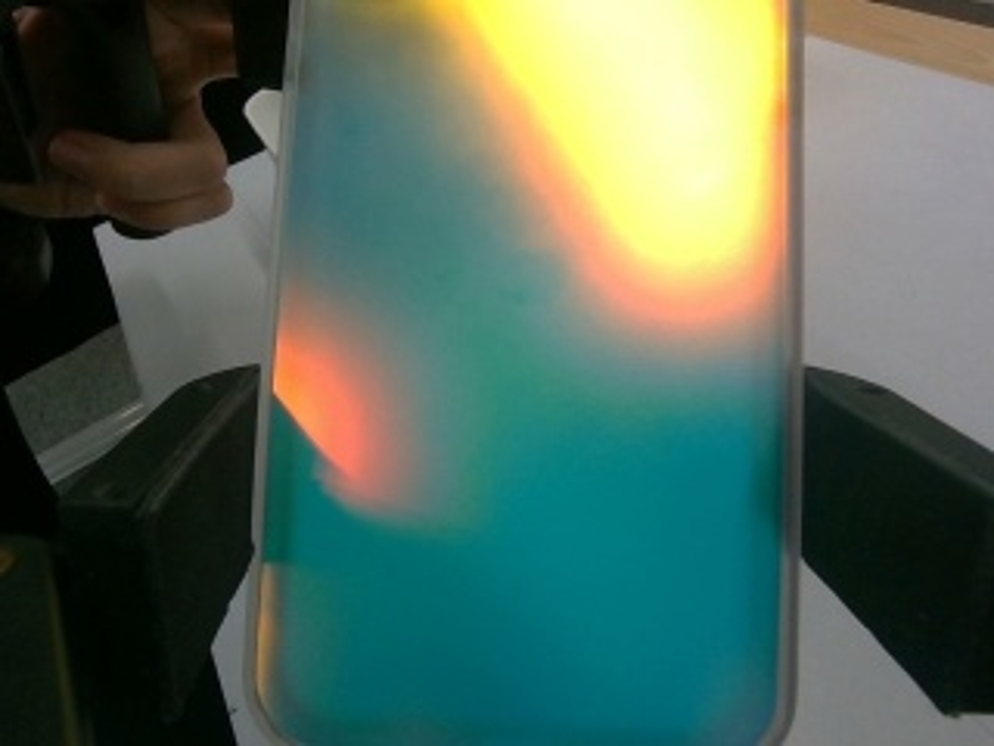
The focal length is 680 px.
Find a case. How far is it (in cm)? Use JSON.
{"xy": [532, 436], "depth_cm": 8.0}
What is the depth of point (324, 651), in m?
0.08
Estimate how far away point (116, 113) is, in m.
0.22
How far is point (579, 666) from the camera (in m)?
0.08
